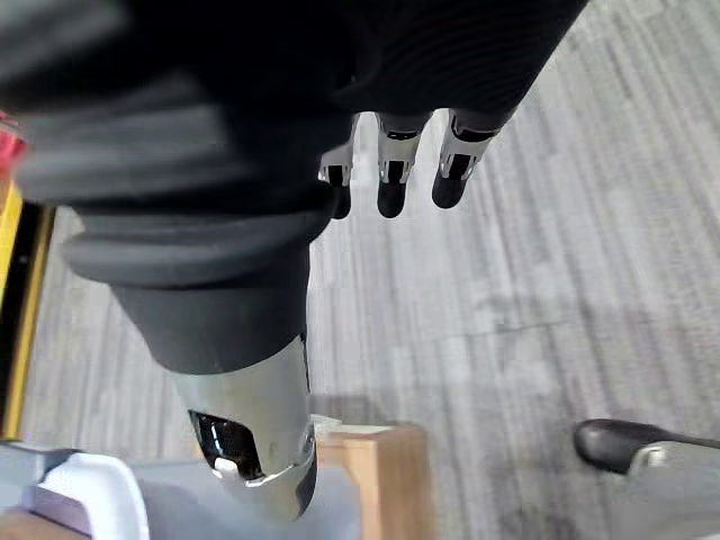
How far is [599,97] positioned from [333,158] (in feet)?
2.180

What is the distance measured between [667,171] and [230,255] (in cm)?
68.3

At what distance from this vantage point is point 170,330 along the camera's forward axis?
6.5 centimetres

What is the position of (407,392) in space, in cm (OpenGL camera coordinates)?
(10.5, -20.2, -63.1)

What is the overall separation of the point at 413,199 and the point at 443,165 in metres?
0.575

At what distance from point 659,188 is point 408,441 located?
548 mm

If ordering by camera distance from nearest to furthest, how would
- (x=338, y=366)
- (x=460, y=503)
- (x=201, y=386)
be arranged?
1. (x=201, y=386)
2. (x=460, y=503)
3. (x=338, y=366)

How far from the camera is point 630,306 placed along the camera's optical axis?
488 mm

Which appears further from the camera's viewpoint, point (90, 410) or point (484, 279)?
point (90, 410)

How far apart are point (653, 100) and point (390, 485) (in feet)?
2.358

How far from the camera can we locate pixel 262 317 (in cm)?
6.8

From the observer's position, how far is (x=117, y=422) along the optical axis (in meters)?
1.133

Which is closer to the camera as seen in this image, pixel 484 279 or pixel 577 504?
pixel 577 504

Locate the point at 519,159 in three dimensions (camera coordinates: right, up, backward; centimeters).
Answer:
(30.8, 22.7, -62.4)

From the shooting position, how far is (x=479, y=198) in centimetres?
64.4

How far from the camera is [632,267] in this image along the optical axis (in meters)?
0.497

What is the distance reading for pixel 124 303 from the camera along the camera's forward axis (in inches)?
2.59

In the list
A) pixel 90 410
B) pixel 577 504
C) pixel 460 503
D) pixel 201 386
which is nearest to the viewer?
pixel 201 386

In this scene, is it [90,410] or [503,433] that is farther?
[90,410]

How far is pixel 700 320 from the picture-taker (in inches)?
17.51

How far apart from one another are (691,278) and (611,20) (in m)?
0.480

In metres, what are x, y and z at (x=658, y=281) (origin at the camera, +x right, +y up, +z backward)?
(0.434, 0.002, -0.478)

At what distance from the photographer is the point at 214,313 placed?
0.205ft
